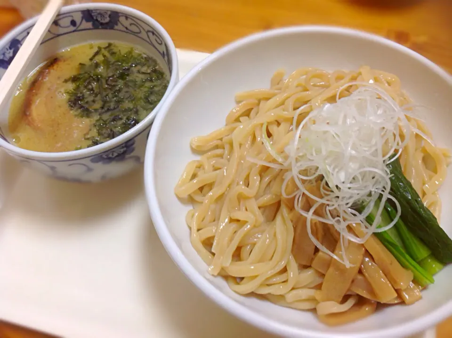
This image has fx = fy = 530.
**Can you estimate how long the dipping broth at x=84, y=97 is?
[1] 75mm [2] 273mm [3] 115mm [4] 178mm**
[3] 115mm

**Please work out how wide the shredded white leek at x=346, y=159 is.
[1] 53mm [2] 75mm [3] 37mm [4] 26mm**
[2] 75mm

